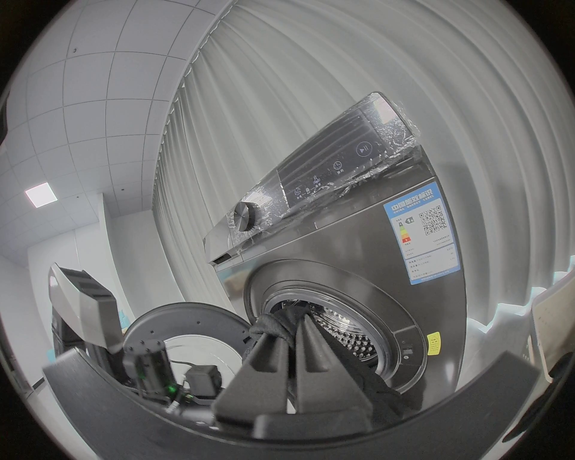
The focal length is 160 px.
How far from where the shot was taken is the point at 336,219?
202 millimetres

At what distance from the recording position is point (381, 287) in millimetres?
187

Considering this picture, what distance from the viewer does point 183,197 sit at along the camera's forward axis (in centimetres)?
155.8

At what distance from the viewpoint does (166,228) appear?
2475 mm

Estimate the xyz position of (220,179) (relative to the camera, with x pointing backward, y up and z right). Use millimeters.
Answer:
(-998, 351, -466)

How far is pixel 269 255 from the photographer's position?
0.297 m

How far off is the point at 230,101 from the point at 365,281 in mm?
1235

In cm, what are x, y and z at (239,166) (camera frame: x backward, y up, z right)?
(-90.6, 39.5, -30.4)

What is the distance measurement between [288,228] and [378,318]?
0.208m

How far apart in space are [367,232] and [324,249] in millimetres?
67

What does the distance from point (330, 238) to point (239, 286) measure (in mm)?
312

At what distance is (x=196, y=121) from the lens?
1.075 meters

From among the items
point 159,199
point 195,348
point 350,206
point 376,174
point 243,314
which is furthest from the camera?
point 159,199

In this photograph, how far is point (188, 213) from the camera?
154.6cm

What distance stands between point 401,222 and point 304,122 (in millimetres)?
713

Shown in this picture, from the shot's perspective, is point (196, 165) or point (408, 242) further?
point (196, 165)

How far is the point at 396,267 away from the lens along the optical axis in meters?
0.169

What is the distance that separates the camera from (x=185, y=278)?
2.303 meters

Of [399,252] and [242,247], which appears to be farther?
[242,247]

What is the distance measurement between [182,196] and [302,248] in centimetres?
185.0

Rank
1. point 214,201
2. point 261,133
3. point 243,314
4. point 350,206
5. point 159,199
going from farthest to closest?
1. point 159,199
2. point 214,201
3. point 261,133
4. point 243,314
5. point 350,206

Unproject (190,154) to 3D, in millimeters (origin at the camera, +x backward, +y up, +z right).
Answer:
(-1227, 710, -914)
